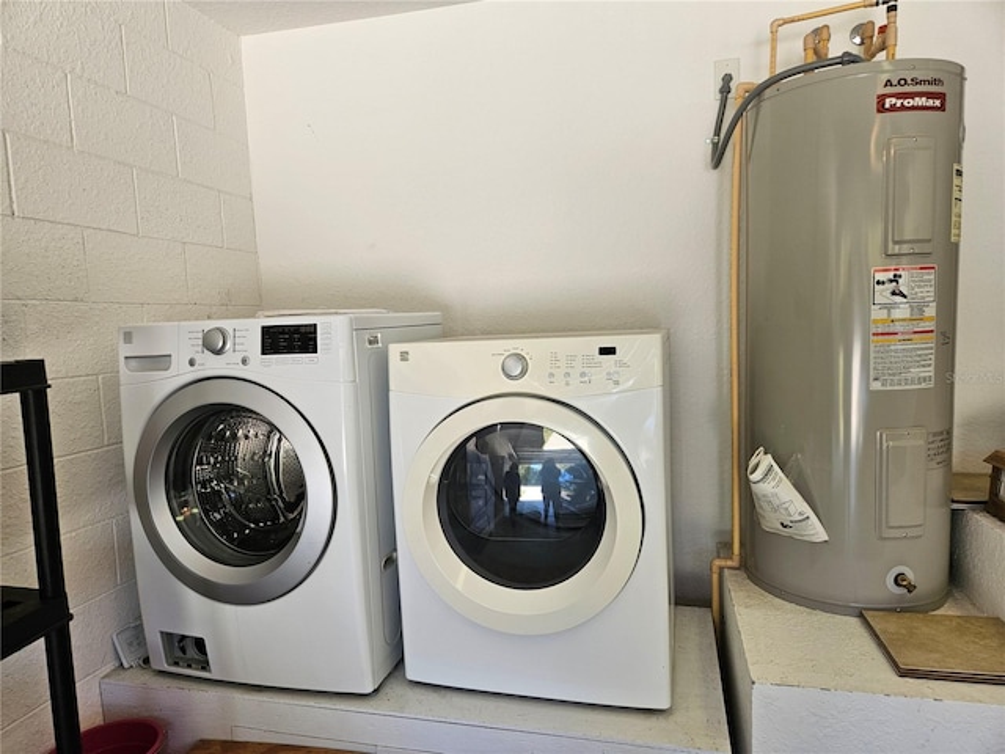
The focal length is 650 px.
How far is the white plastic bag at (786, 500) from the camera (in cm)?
149.3
